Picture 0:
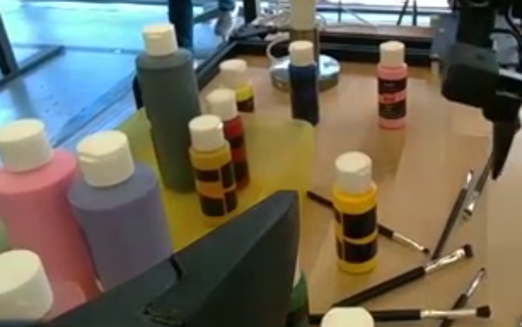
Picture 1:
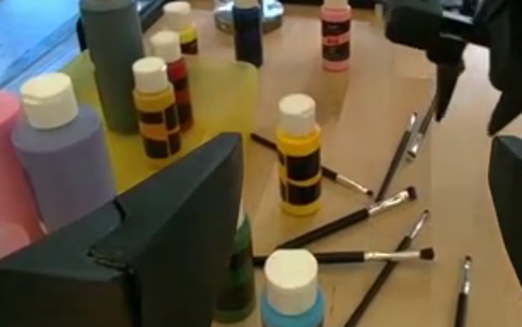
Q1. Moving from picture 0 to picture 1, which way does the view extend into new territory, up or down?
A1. Down

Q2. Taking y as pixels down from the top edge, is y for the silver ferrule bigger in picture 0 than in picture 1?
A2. Yes

